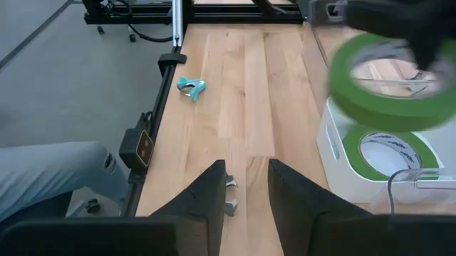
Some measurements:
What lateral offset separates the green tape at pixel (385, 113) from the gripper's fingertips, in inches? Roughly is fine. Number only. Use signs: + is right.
5
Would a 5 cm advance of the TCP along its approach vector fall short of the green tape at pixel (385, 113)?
Yes
